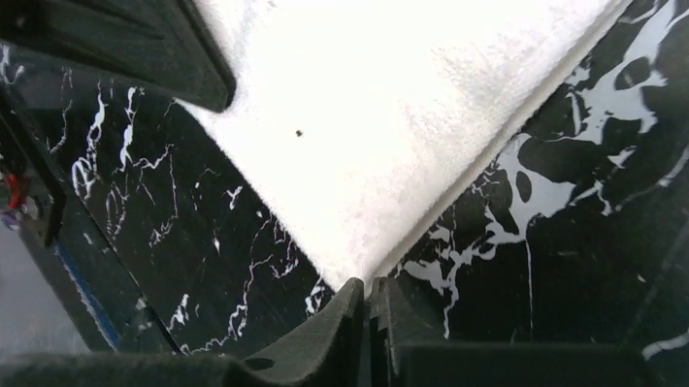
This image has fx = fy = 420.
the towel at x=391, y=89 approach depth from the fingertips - 5 centimetres
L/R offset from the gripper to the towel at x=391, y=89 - right: 1 centimetre
